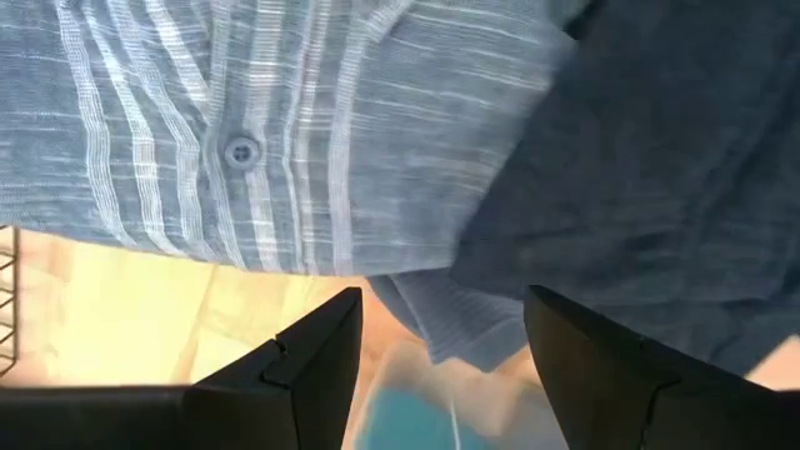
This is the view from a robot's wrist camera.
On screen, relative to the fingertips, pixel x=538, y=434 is lower.
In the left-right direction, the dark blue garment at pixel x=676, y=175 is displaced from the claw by 7.4 centimeters to the right.
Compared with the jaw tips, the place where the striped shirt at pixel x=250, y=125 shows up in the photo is higher.
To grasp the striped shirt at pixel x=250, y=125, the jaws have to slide left.
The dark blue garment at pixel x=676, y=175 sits 12.4 centimeters from the camera.
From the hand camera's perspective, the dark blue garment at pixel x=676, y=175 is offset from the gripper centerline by 2.9 centimeters up.
